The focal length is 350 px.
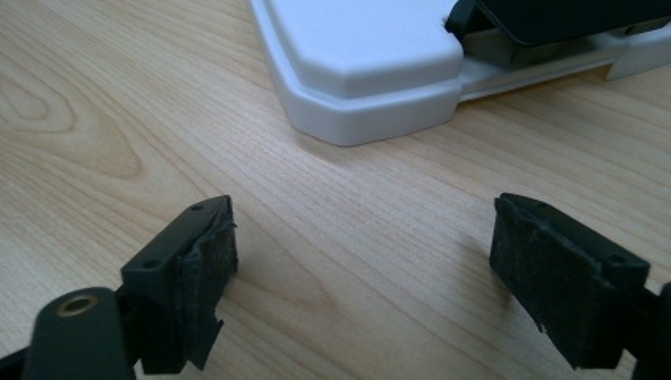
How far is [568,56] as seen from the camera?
129 mm

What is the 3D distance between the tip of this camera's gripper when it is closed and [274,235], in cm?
3.0

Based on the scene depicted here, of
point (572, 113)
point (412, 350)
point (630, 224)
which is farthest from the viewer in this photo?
point (572, 113)

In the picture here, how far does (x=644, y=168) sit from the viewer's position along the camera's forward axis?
0.129 m

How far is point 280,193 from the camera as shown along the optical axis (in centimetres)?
12.1

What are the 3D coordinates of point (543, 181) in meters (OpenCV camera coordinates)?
(0.076, -0.003, 0.125)

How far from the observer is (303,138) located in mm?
133

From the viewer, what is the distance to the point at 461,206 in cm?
11.9

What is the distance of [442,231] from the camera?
11.5cm

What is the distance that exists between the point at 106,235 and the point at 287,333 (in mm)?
68

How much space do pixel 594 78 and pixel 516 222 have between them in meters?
0.117

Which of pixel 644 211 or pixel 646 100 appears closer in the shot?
pixel 644 211

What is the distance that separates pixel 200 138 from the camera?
131mm

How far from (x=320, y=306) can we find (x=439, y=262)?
0.040 metres

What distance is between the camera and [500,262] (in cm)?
8.8

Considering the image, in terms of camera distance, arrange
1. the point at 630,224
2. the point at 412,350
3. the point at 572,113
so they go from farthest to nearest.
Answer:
1. the point at 572,113
2. the point at 630,224
3. the point at 412,350

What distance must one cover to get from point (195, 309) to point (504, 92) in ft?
0.465

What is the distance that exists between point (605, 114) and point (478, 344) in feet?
0.368

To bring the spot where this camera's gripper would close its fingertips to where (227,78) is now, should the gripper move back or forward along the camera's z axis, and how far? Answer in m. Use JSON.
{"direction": "forward", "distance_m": 0.033}

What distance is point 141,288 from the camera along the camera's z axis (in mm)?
58

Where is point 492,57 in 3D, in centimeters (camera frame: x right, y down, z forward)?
(5.9, -4.9, 12.7)

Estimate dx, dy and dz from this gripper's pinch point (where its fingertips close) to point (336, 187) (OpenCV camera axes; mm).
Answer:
(-8, -7, 10)

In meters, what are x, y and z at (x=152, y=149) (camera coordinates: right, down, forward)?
(-0.068, -0.015, 0.128)

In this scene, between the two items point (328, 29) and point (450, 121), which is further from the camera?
point (450, 121)

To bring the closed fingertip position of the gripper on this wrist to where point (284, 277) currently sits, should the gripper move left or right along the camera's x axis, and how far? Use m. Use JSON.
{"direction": "left", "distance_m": 0.025}

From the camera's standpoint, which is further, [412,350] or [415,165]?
[415,165]

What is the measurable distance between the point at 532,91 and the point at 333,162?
0.093 metres
